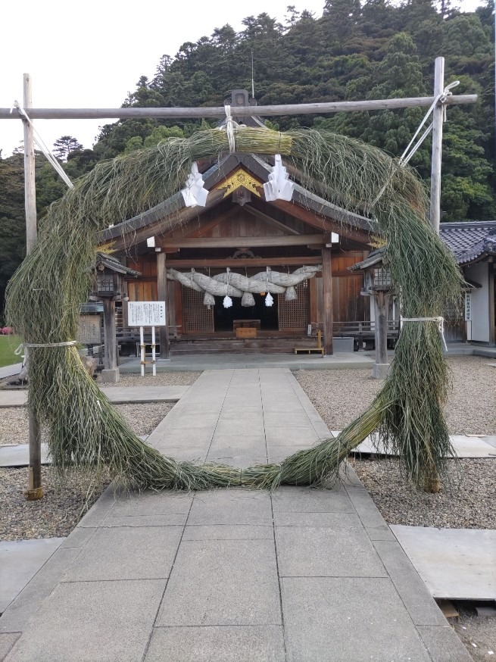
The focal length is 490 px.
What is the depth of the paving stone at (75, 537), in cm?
318.9
